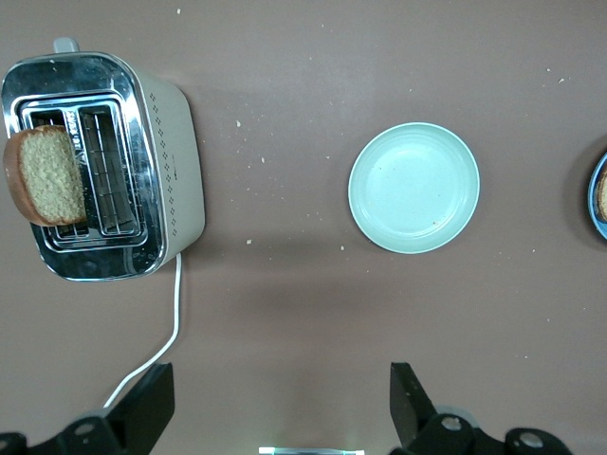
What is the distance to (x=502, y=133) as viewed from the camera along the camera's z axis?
554 millimetres

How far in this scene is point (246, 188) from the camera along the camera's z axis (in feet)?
1.89

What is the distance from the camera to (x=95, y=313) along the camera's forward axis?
2.052ft

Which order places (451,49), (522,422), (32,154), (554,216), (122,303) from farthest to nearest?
(522,422) → (122,303) → (554,216) → (451,49) → (32,154)

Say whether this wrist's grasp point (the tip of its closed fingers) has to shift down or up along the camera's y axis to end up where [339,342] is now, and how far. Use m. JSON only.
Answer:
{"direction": "down", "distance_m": 0.128}

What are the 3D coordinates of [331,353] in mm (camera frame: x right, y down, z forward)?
(43, 210, 636)

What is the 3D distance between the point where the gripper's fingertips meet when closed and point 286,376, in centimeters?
52.1

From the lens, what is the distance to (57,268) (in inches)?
16.41

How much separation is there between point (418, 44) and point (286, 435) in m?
0.69

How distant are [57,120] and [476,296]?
0.64m

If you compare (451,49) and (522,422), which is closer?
(451,49)

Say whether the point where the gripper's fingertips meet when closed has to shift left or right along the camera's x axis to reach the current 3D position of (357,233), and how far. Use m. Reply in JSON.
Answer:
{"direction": "right", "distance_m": 0.091}

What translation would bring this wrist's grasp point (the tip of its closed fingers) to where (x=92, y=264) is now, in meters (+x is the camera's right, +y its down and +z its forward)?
(-0.233, -0.024, 0.251)

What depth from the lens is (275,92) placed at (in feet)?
1.79

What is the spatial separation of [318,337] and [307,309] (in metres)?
0.06

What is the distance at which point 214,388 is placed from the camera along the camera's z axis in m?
0.65

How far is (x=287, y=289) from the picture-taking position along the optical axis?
0.61 metres

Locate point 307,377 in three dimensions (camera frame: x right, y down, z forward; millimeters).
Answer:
(2, 258, 646)

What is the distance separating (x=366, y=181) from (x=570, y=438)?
0.61 metres

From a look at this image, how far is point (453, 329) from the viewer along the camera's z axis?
623 millimetres

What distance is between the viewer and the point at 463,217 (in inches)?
22.36

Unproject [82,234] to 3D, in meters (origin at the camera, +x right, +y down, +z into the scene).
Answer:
(-0.255, 0.003, 0.414)

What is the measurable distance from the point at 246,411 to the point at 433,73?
647mm

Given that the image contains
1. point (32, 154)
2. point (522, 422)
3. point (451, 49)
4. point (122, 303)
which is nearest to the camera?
point (32, 154)

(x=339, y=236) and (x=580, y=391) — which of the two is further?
(x=580, y=391)

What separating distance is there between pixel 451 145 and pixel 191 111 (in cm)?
39.5

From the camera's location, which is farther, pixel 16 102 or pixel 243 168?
pixel 243 168
